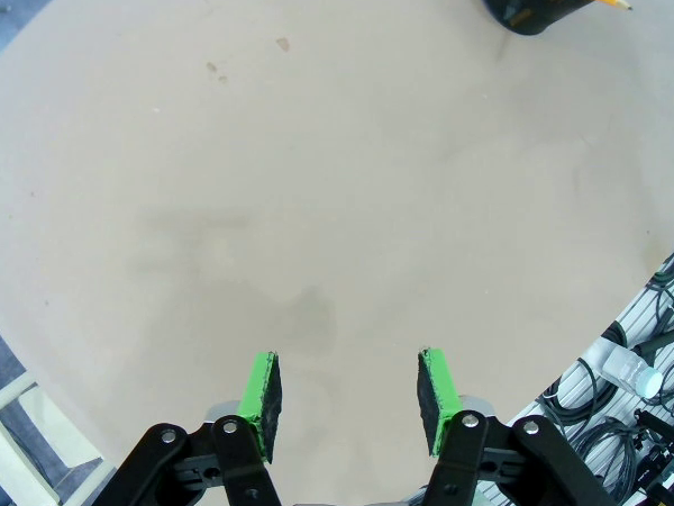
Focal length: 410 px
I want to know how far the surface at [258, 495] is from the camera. About 7.9 cm.
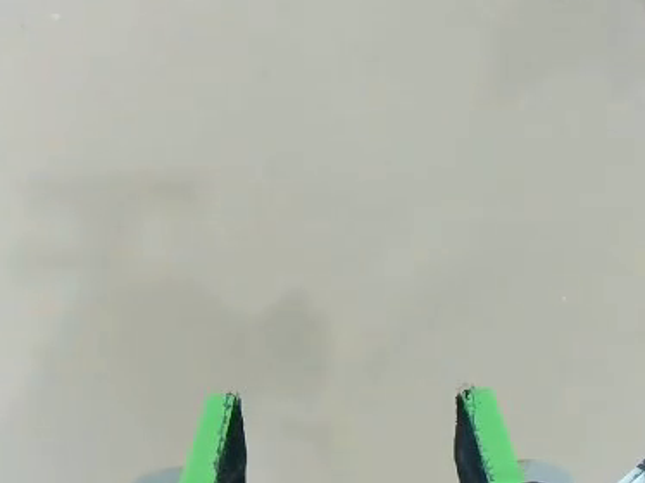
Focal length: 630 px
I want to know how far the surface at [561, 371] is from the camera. About 34.6 cm.
